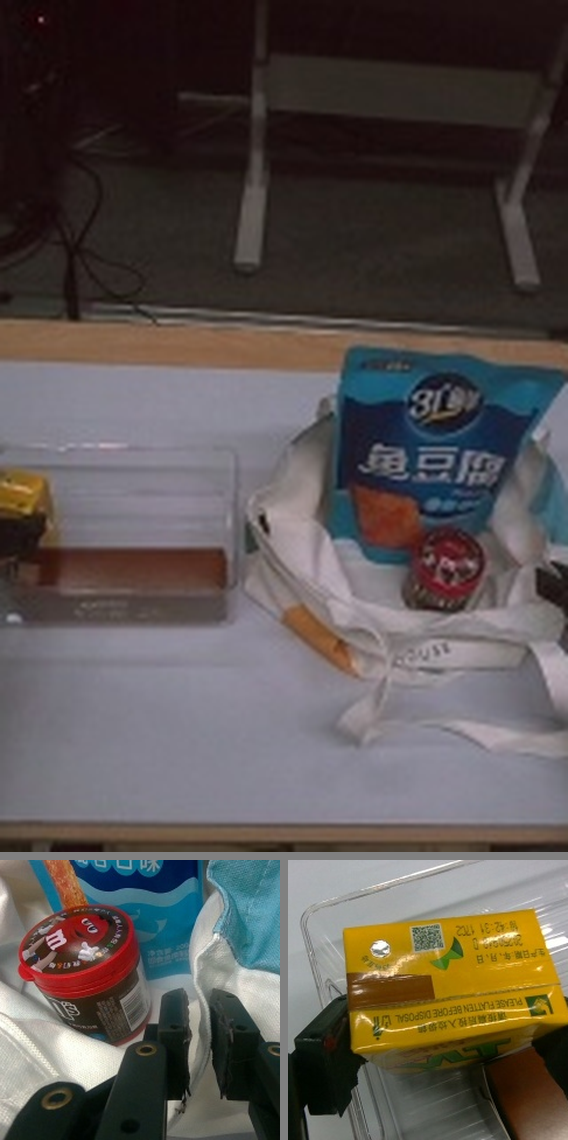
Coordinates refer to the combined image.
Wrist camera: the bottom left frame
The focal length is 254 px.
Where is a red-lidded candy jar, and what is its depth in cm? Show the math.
Position in the image: (84, 973)
Edge pixels: (38, 986), (137, 967)
Size in the image = √((137 - 38)² + (986 - 967)²) = 101 px
Real size ≈ 5.3 cm
Distance from the camera = focal length × real size / size in the image = 254 × 5.3 / 101 = 13.3 cm
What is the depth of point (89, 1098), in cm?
6.0
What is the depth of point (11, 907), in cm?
20.7
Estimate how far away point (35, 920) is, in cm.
24.6
